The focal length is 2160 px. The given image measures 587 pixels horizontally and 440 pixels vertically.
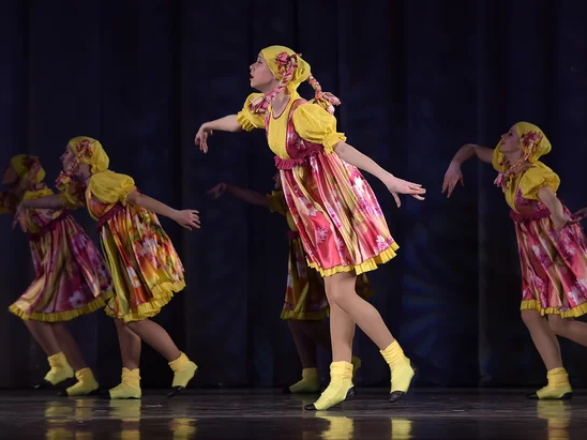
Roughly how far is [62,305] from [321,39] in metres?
2.10

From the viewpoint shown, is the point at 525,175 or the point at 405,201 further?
the point at 405,201

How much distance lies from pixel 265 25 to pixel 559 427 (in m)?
5.88

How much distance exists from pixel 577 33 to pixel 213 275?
2408 millimetres

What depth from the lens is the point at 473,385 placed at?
11557mm

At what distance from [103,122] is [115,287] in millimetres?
2523

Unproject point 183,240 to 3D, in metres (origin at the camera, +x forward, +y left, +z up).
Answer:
(12.17, 0.62, -0.11)

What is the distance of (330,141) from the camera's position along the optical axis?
802 cm

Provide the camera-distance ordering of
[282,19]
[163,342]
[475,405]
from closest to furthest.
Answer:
[475,405]
[163,342]
[282,19]

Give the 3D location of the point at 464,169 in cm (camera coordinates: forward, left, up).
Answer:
(1181, -93, 27)

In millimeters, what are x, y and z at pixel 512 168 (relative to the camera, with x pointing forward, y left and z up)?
(9956, -1007, 236)

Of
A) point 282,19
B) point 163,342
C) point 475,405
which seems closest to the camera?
point 475,405

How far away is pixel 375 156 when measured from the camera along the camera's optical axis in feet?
38.6

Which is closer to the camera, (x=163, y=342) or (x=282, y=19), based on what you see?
(x=163, y=342)

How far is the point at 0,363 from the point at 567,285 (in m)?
4.17

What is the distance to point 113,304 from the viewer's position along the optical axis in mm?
10162

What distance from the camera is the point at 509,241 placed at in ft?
38.1

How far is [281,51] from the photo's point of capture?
841cm

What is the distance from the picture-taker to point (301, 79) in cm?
841

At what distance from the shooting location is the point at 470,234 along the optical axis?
11.7 meters

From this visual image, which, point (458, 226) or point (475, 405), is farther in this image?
point (458, 226)

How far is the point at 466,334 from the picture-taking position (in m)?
11.6

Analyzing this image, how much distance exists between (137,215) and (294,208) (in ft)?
6.82
